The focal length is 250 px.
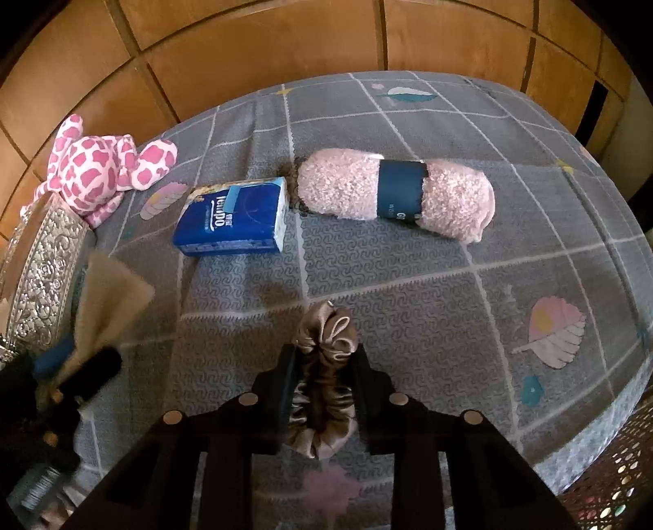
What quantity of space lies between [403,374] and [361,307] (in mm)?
42

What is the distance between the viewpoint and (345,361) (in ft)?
0.326

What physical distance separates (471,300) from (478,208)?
53 mm

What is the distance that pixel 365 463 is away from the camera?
0.096m

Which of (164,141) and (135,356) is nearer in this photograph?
(135,356)

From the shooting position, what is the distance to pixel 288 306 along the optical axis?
0.139m

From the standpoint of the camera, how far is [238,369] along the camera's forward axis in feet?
0.413

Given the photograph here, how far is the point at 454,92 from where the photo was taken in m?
0.240

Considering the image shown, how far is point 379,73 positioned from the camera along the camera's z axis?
279 mm

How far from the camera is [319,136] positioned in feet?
0.691

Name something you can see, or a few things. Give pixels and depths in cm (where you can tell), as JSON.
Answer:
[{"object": "pink-and-white plush toy", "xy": [98, 171]}, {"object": "pink yarn skein", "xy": [396, 192], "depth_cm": 13.0}, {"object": "brown satin scrunchie", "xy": [325, 367], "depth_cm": 10.0}, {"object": "woven basket", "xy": [616, 481]}, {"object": "bedspread", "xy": [408, 326], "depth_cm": 12.5}, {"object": "bandage", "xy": [110, 302]}]

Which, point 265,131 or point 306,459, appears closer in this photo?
point 306,459

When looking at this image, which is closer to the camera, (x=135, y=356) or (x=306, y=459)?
(x=306, y=459)

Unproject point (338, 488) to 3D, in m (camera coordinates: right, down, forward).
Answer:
(0.008, 0.099, 0.091)

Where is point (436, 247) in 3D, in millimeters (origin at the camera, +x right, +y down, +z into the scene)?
(72, -23, 142)

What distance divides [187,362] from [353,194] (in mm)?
139

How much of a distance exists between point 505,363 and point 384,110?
26.5 cm

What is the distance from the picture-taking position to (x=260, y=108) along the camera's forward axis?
258 millimetres
